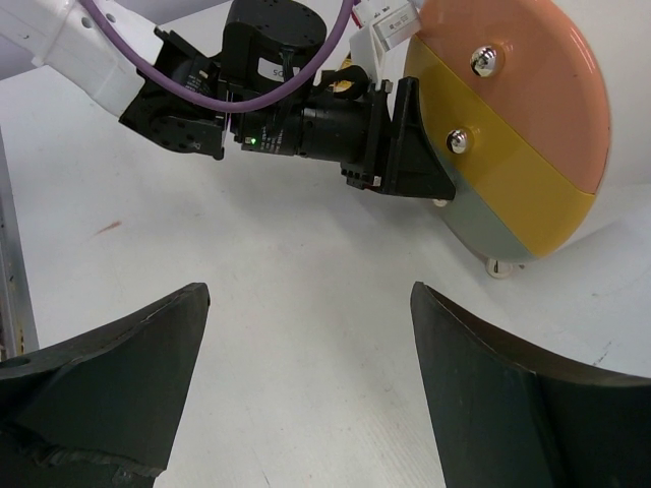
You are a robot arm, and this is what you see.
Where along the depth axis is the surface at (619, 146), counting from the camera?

250 mm

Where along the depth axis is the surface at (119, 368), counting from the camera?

88 mm

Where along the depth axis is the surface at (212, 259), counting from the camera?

450 mm

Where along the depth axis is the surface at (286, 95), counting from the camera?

281 mm

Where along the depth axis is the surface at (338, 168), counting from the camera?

510 mm

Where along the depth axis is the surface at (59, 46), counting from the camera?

265 mm

